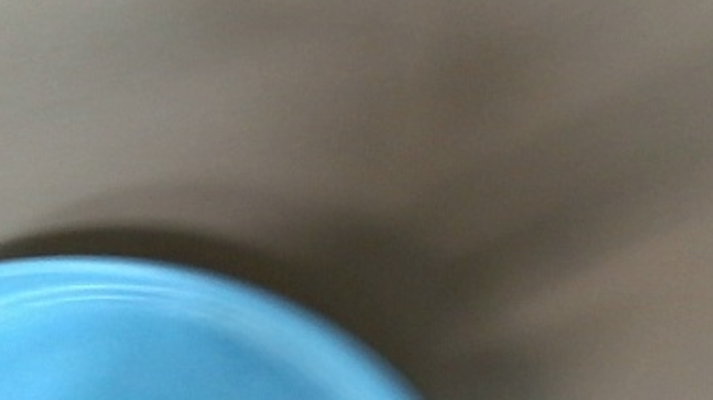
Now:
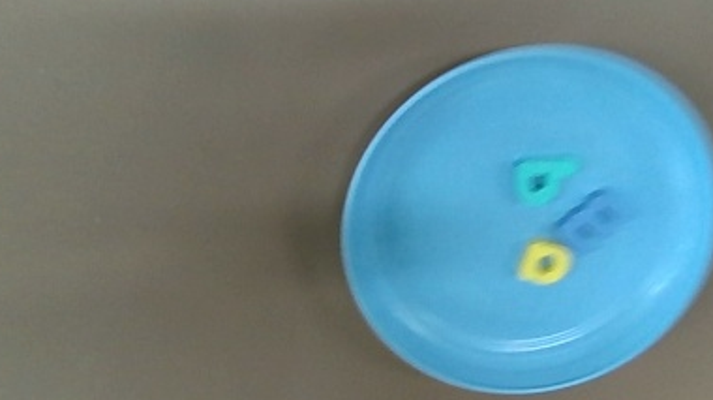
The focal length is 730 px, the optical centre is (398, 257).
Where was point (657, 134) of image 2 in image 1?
[244, 330]
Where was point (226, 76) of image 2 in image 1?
out of view
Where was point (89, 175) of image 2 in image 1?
out of view
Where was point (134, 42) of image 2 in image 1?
out of view
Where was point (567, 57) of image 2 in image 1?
out of view
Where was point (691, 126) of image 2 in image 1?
[271, 314]
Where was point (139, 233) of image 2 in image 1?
out of view
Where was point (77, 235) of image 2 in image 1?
out of view
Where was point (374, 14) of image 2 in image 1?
out of view
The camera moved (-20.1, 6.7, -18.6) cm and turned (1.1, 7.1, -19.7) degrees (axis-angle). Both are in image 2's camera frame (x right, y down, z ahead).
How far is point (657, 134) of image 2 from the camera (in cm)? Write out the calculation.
Same point in image 1: (244, 330)
Lens distortion: small
Without the rotation = (244, 330) rotated by (-1.1, -7.1, 19.7) degrees = (129, 273)
Parallax in x = 129 − 657 = -528 px
Pixels from centre = 129 − 398 = -269 px
Depth = (focal length × move right − pixels from centre × move ahead) ÷ parallax = (730 × (-20.1) − (-269) × (-18.6)) ÷ (-528) = (-14673 − 5003.4) ÷ (-528) = -19676.4 ÷ (-528) = 37.3 cm
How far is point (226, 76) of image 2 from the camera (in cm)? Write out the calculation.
Same point in image 1: out of view, so can't triangulate
Depth ≈ 36.1 cm
